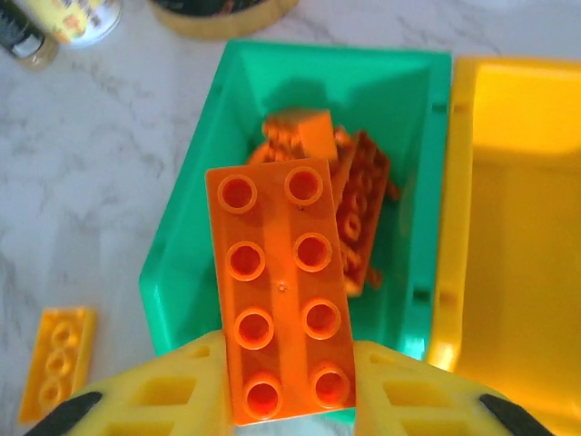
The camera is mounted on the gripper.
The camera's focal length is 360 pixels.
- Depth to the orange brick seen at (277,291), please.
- 8.3 centimetres
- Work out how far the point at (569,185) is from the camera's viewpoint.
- 21.9 centimetres
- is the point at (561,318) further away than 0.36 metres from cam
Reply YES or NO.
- NO
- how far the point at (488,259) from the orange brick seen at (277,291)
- 17.5 centimetres
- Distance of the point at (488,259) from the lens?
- 21.0 centimetres
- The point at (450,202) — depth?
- 14.7 centimetres
